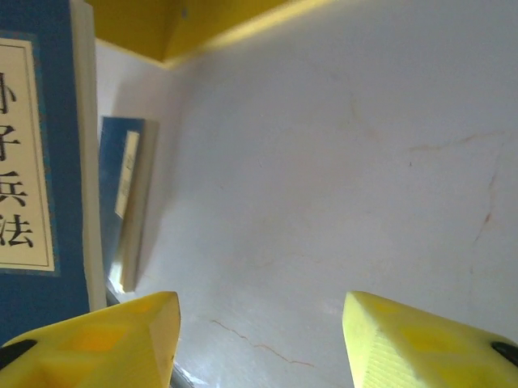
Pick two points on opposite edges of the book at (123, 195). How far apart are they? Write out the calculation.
Real size: about 18.7 cm
Endpoints: (115, 290), (130, 118)
Size in pixels = sqrt((130 - 115)^2 + (290 - 118)^2) = 173 px
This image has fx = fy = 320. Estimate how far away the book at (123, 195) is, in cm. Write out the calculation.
Distance from the camera = focal length * real size / size in pixels = 320 * 18.7 / 173 = 34.6 cm
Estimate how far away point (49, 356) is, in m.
0.059
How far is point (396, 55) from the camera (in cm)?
15.8
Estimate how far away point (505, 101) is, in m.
0.127
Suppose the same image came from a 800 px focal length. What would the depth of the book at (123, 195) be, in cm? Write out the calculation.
Distance from the camera = focal length * real size / size in pixels = 800 * 18.7 / 173 = 86.5 cm
